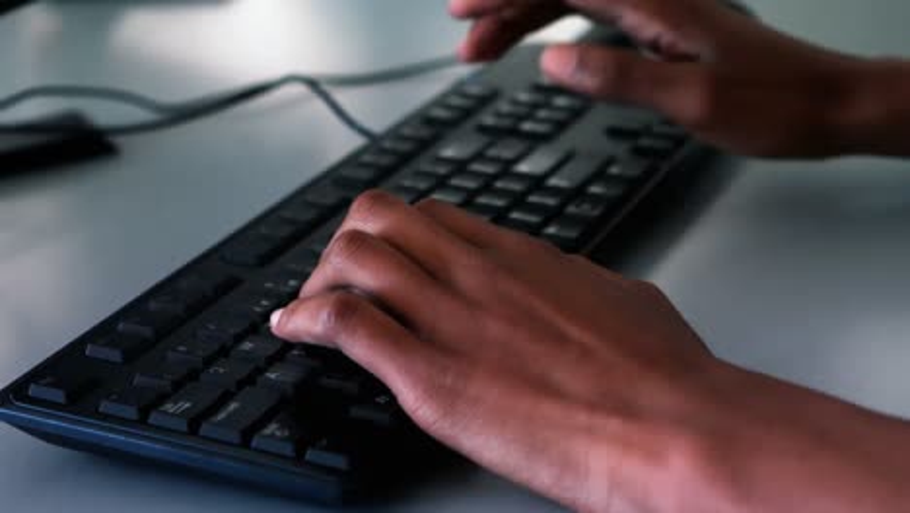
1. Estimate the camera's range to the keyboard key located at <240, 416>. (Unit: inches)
25.0in
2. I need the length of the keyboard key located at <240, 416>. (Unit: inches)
1.0in
